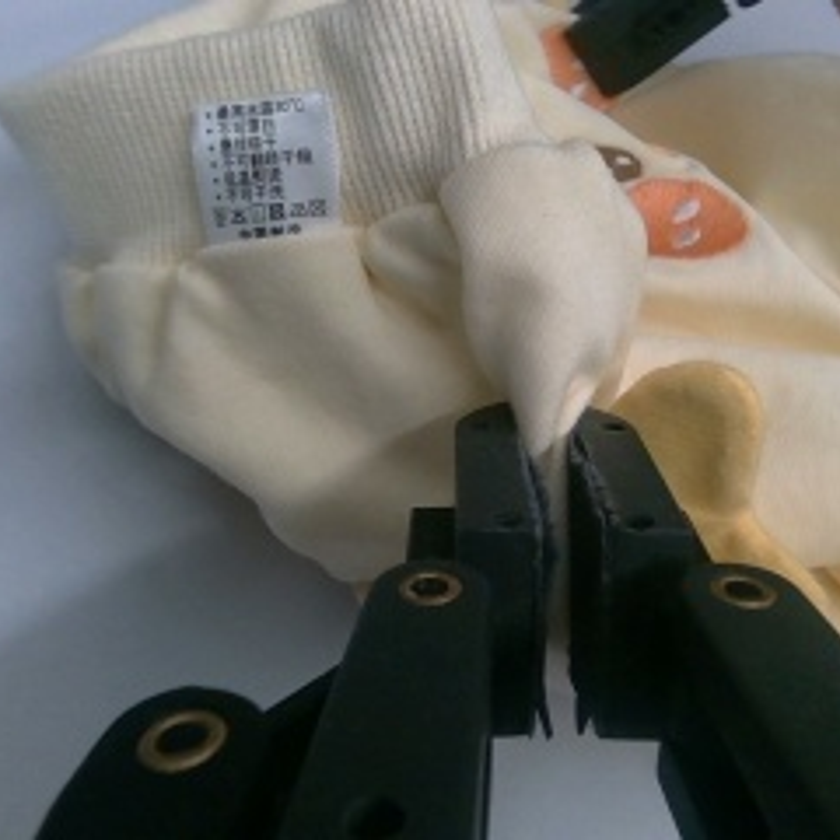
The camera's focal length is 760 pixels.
Q: Determine whether the white care label is wider than 1 cm. (Y/N)
A: Y
Q: I want to know how far the white care label at pixel (x=264, y=138) is from the garment at pixel (x=572, y=250). In cm, please.
A: around 4.8 cm
Q: Checking: how far is the garment at pixel (x=572, y=250) from my camera right now in cm?
A: around 10.1 cm
